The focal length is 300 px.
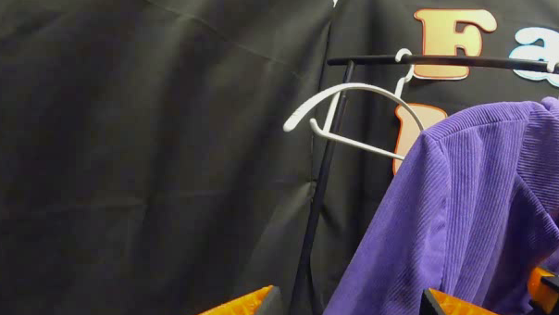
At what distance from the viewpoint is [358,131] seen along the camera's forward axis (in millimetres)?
957

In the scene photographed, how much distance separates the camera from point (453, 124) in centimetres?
25.3

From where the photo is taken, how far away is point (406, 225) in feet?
0.80

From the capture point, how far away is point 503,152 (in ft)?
0.78

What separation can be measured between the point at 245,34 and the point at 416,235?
2.095 feet

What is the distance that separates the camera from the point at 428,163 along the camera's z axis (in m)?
0.24

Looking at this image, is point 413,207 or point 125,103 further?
point 125,103

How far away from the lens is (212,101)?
63.5 centimetres

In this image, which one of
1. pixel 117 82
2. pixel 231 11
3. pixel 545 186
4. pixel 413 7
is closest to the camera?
pixel 545 186

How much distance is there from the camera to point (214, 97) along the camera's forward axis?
0.64 m

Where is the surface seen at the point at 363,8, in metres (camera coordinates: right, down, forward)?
(0.288, -0.655, 0.977)

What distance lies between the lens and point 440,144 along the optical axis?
0.813 ft

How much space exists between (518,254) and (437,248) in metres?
0.14

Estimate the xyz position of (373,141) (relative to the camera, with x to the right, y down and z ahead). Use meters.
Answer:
(0.306, -0.061, 0.932)

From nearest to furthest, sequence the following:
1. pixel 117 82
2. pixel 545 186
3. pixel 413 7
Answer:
pixel 545 186, pixel 117 82, pixel 413 7

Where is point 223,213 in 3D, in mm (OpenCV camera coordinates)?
(-147, 158, 734)

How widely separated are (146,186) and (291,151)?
0.56m

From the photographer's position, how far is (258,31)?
0.70 meters

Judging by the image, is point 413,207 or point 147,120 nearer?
point 413,207

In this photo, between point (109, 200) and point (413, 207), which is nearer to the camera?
point (413, 207)

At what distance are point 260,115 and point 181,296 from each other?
1.863 feet

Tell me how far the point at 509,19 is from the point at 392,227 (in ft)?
3.25

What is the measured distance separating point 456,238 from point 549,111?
20.0 cm
